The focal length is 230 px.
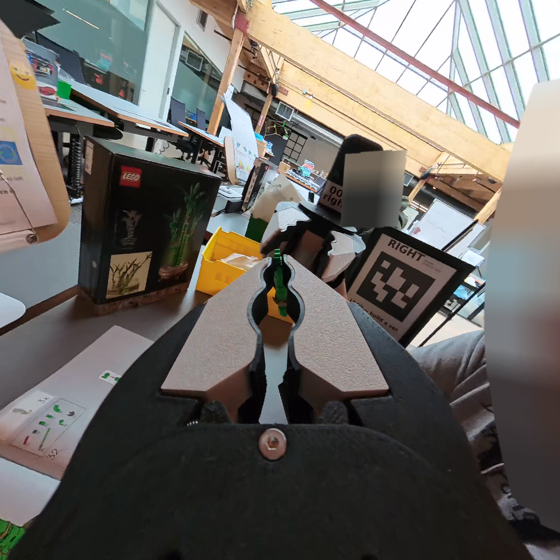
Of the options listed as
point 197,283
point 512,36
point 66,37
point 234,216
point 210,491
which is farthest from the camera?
point 512,36

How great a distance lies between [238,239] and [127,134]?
5.76 m

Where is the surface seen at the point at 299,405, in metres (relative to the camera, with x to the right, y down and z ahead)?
(0.031, 0.203, 0.380)

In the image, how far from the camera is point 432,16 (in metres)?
4.86

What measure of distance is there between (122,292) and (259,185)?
0.96 metres

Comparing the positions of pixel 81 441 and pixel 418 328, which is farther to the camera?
pixel 418 328

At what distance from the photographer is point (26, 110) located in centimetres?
27.1

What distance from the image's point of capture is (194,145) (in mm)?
4055

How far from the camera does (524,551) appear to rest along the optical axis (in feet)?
0.13

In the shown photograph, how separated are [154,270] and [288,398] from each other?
0.33 m

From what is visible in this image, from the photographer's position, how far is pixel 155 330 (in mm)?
419

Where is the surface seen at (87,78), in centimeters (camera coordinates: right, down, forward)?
(-326.2, -340.5, 397.8)

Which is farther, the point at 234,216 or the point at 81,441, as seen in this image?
the point at 234,216

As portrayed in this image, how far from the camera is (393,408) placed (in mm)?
60

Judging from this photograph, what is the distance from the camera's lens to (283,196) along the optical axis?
31.49 inches

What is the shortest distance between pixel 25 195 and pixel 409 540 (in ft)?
1.40

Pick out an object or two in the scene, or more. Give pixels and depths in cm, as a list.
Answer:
- yellow bin (222, 266): 52.1 cm

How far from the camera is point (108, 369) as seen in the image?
33.0 centimetres
